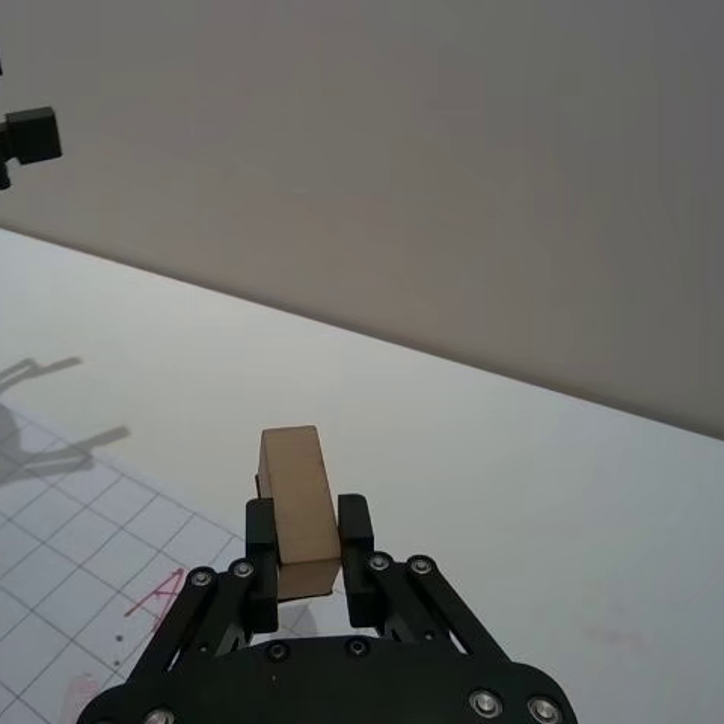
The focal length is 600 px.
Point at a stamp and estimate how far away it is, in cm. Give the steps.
Pixel: (297, 513)
Edges: (281, 428), (316, 595)
Apparent size = √((316 - 281)² + (595 - 428)²) = 171 px
True size ≈ 4.9 cm
Depth = focal length · true size / apparent size = 600 · 4.9 / 171 = 17.2 cm
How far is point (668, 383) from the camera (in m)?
0.421
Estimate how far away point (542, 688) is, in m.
0.100
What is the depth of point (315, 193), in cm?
42.0
